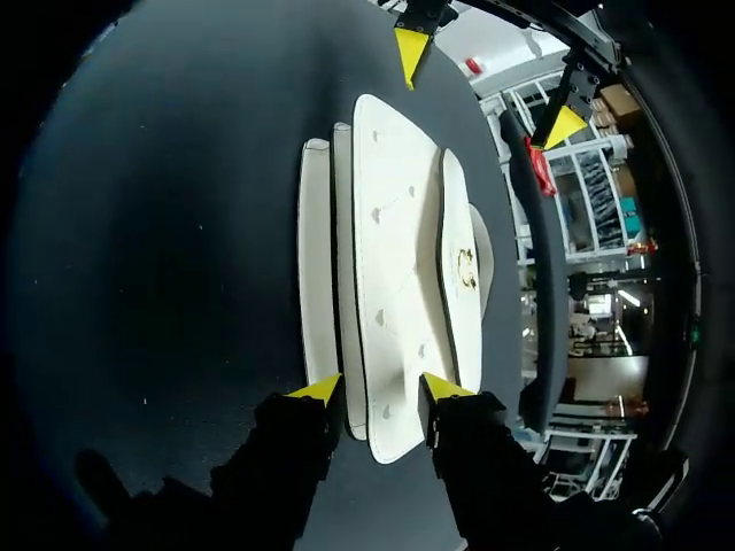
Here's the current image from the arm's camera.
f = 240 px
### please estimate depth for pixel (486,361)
30.0 centimetres, roughly.

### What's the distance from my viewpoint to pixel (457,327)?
Roughly 14.2 centimetres from the viewpoint.

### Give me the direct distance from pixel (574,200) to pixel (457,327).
Straight line: 304.0 centimetres.

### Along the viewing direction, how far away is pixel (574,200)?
Estimated at 200.5 centimetres.

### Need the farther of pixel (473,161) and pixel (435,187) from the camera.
Pixel (473,161) is the farther one.

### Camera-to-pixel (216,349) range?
Somewhere near 10.5 centimetres.

